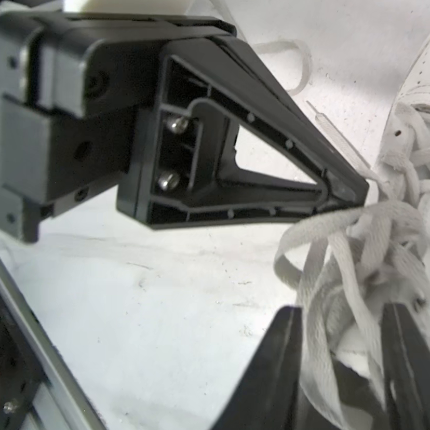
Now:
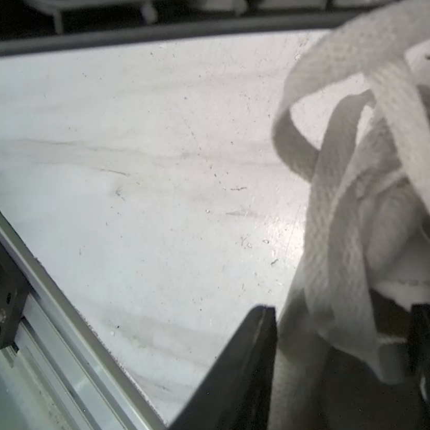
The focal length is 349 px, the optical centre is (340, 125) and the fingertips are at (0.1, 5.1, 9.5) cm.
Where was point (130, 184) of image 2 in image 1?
[152, 276]
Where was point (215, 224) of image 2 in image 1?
[223, 314]
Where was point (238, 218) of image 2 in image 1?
[242, 309]
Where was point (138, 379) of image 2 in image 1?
out of view
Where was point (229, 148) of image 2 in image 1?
[239, 248]
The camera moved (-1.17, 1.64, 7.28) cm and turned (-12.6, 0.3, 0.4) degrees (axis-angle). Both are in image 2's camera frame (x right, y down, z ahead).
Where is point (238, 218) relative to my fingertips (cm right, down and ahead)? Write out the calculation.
Match in image 1: (242, 309)
Lens distortion: small
Without the rotation = (242, 309) rotated by (12.6, -0.3, -0.4) degrees = (249, 221)
Parallax in x = 249 - 238 = 11 px
Pixels from centre = 249 - 340 = -91 px
Depth = (focal length * move right - pixels from centre * move ahead) / parallax = (349 * (-1.17) - (-91) * 7.28) / 11 = (-408.33 - (-662.48)) / 11 = 254.15 / 11 = 23.1 cm
Right of the camera ≈ -6.8 cm
Down from the camera ≈ 5.8 cm
Offset = (right, down, depth) - fingertips = (-6.8, 5.8, 23.1) - (0.1, 5.1, 9.5) = (-6.9, 0.7, 13.6) cm
If I closed now, would that point be between the fingertips? no
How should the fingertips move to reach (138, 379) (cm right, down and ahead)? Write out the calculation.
Match in image 1: out of view, so can't triangulate
Estimated depth ≈ 25.9 cm
Right of the camera ≈ -15.0 cm
Down from the camera ≈ 17.7 cm
Offset = (right, down, depth) - fingertips = (-15.0, 17.7, 25.9) - (0.1, 5.1, 9.5) = (-15.1, 12.6, 16.4) cm
If I closed now, would that point be between the fingertips? no
